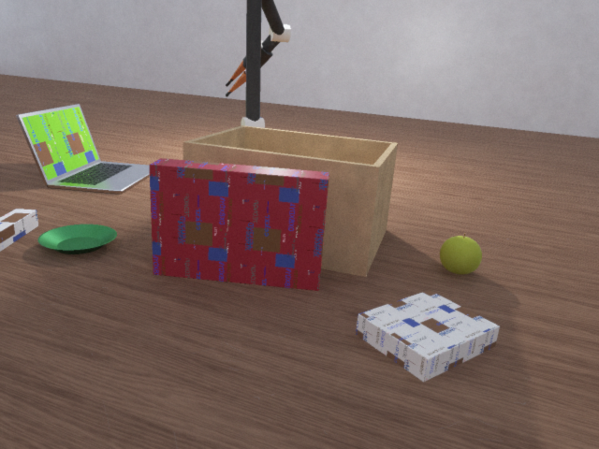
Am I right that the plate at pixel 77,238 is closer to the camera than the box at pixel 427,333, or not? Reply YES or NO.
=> NO
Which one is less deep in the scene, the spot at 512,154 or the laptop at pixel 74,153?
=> the laptop at pixel 74,153
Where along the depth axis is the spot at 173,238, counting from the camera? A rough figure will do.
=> approximately 872 mm
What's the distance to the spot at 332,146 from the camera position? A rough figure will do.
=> approximately 1187 mm
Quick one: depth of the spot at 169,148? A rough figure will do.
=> approximately 2016 mm
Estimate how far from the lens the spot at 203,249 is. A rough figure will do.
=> approximately 874 mm
